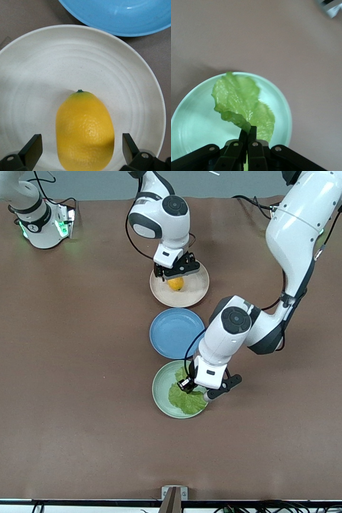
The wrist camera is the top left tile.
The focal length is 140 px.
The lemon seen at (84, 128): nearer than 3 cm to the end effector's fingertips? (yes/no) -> No
